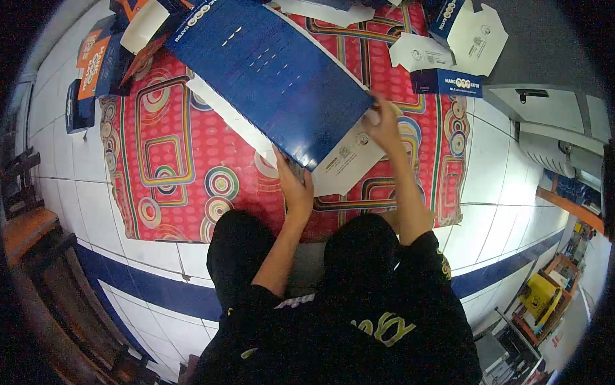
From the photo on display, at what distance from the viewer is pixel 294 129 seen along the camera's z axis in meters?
0.322

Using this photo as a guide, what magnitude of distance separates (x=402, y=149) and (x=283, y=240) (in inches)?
11.31

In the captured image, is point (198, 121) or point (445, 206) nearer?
point (198, 121)

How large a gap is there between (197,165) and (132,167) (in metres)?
0.237

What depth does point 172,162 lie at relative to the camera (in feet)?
1.389

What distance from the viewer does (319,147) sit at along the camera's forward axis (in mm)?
334

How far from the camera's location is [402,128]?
1.451 ft

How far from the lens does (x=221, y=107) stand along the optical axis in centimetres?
40.0

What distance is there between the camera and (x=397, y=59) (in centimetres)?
38.8

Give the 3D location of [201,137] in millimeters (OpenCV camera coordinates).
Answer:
(-251, -129, 419)

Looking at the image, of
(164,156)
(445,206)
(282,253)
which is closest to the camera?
(282,253)

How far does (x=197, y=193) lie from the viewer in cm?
45.8

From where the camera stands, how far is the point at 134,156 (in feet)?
1.324

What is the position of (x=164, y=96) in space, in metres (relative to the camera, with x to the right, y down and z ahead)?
(-0.362, -0.242, 0.373)

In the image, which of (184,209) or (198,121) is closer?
(198,121)

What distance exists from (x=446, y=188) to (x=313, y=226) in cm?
41.6

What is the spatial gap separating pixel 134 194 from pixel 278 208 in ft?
1.457

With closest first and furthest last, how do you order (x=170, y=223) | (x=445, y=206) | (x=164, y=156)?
1. (x=164, y=156)
2. (x=170, y=223)
3. (x=445, y=206)

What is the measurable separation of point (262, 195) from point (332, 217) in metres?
0.177

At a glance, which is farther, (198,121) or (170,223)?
(170,223)

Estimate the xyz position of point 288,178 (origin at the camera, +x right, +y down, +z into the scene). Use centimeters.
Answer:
(-3.7, -2.8, 39.4)

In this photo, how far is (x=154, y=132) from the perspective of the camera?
394 millimetres

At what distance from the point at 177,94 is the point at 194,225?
0.340 m
